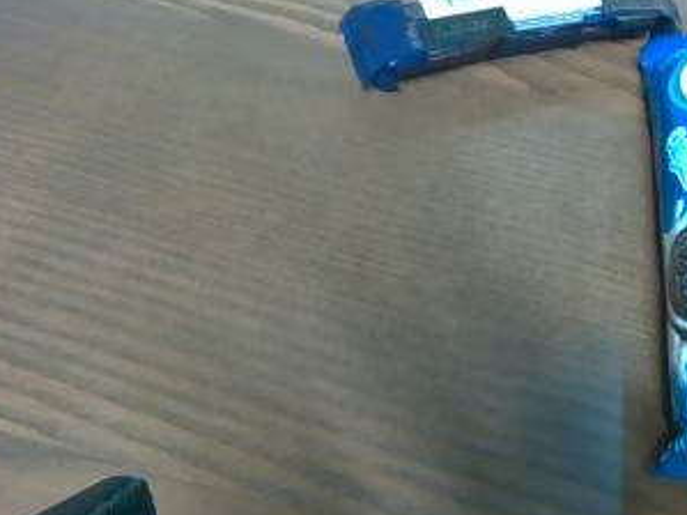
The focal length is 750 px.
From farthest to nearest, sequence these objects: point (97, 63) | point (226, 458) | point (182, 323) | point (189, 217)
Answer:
point (97, 63), point (189, 217), point (182, 323), point (226, 458)

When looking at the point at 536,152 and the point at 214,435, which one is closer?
the point at 214,435

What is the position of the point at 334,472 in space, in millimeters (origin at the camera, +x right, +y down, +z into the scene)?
(-2, 59, 209)

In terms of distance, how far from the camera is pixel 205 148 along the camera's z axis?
28.2 cm

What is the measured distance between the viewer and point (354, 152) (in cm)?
27.8

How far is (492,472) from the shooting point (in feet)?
0.671

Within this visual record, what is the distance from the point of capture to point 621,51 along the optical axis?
0.305 meters

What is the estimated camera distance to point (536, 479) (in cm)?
20.3

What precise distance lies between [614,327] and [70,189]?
7.38 inches

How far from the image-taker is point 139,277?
25.1 centimetres

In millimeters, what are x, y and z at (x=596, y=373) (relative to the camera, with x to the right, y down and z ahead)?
(77, 36, 220)

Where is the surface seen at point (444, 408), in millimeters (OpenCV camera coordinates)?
(30, 44, 217)

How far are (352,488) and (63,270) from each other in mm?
116

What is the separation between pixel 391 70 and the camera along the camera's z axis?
0.284 m

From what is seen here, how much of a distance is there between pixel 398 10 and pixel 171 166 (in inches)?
3.98

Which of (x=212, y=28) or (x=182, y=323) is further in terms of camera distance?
(x=212, y=28)

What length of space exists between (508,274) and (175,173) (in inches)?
4.77

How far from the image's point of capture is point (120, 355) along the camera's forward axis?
9.25 inches

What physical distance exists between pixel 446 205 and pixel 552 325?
5.8 cm

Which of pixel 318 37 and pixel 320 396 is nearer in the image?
pixel 320 396

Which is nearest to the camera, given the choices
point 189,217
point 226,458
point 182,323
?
point 226,458

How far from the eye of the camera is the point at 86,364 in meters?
0.234

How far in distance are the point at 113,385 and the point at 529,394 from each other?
0.393 ft
